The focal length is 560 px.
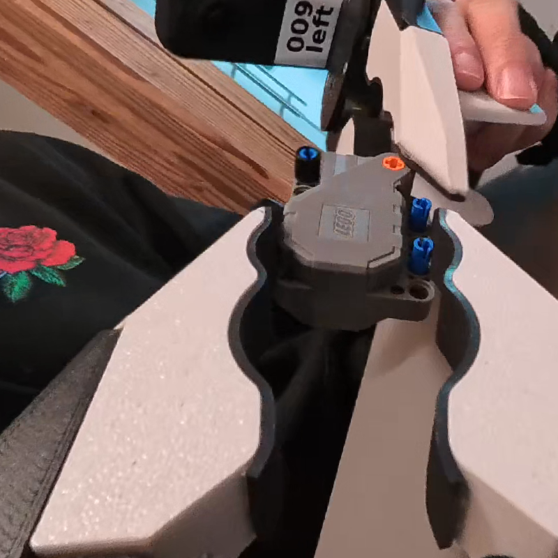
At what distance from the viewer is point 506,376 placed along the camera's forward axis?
3.15 inches

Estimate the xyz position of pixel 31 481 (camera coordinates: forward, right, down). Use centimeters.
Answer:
(7.4, -2.9, 2.4)

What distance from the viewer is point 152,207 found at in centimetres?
44.6

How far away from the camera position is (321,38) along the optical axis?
0.877ft

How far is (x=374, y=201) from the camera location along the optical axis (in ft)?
0.453

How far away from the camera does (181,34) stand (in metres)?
0.247

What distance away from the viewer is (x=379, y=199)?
138 mm

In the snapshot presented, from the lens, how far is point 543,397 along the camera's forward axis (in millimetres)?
76

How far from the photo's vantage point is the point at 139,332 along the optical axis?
0.096 metres

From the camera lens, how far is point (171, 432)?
0.078 metres
